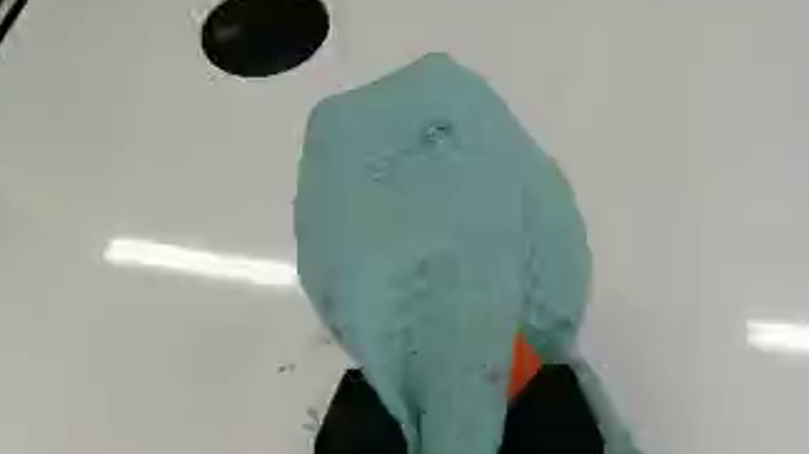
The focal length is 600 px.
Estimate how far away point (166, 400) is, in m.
0.284
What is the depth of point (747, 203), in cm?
32.7
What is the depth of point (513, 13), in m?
0.400
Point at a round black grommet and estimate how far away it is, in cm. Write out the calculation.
Location: (265, 33)
Endpoints: (201, 32), (328, 32)
Span in the image = 328 − 201 = 127 px
Physical span ≈ 8.7 cm
Depth = focal length × physical span ÷ span in the image = 600 × 8.7 ÷ 127 = 41.1 cm
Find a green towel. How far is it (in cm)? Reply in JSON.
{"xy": [440, 213], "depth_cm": 12.9}
